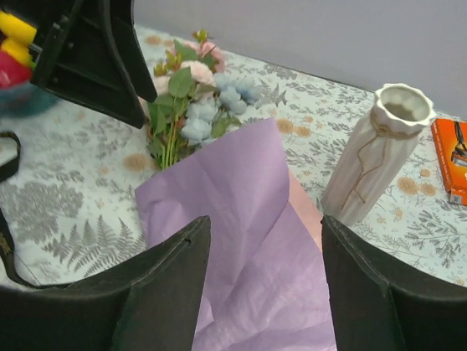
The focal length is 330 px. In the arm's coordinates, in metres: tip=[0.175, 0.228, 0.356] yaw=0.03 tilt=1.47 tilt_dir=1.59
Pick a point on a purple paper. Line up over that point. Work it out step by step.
Purple paper: pixel (264, 323)
Going straight down, the gripper lands at: (237, 342)
Offset right in the picture ≈ 0.036 m
Offset up in the picture ≈ 0.025 m
Picture right, in the arm's axes = (cos(yaw), sin(yaw)) = (cos(0.03), sin(0.03)) = (1.000, 0.030)
Picture up, in the arm's axes = (-sin(yaw), cos(yaw)) = (-0.030, 1.000)
Move = offset right × picture right + offset up × picture up = 0.036 × (1.000, 0.030) + 0.025 × (-0.030, 1.000) = (0.035, 0.026) m
New position = tip + move = (0.175, 0.228) + (0.035, 0.026) = (0.210, 0.254) m
Length of the move = √(0.035² + 0.026²) = 0.044 m
Already lined up (within 0.02 m)? 0.044 ≥ 0.02, so no
